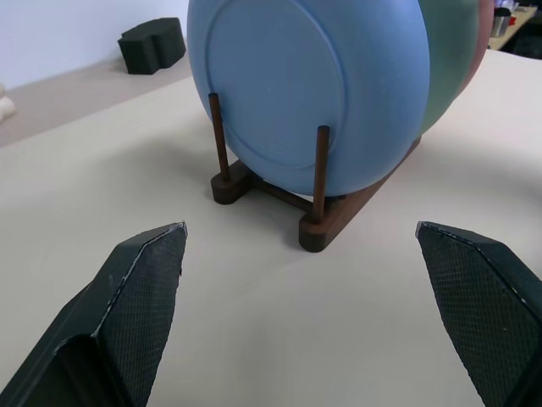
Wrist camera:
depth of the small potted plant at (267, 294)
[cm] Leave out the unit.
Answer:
Small potted plant not visible.
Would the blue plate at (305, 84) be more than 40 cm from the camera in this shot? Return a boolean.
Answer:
False
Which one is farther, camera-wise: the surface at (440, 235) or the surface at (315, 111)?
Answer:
surface at (315, 111)
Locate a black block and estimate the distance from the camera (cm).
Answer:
(152, 42), 55.6 cm
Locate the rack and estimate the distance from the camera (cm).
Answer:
(330, 224), 24.6 cm
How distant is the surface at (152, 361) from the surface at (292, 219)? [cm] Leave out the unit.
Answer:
20.6
